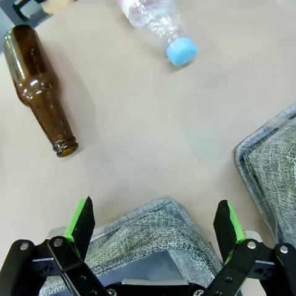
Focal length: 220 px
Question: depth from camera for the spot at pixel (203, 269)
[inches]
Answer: roughly 4.9 inches

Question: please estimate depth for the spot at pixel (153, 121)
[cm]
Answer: roughly 24.9 centimetres

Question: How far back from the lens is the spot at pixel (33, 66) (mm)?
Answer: roughly 227 millimetres

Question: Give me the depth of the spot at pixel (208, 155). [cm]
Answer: roughly 23.8 centimetres

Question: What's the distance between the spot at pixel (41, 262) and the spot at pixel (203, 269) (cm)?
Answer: roughly 9.7 centimetres

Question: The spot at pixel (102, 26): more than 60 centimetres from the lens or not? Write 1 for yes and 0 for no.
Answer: 0

